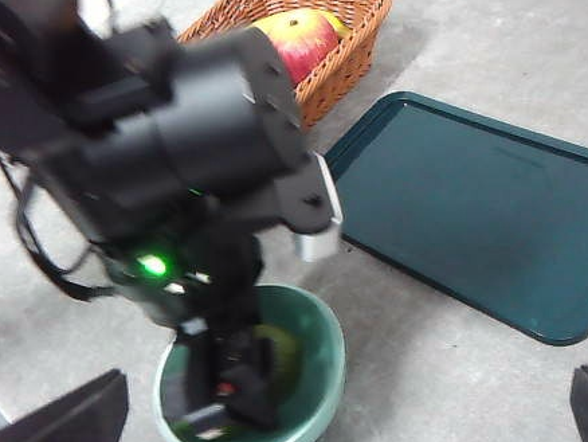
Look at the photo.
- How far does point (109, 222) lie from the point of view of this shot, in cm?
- about 26.4 centimeters
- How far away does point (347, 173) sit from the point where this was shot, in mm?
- about 527 millimeters
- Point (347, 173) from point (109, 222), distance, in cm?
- about 29.3 centimeters
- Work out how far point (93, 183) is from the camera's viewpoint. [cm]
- about 25.0 centimeters
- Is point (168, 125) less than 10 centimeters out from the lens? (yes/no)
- no
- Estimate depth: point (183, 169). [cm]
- about 24.7 centimeters
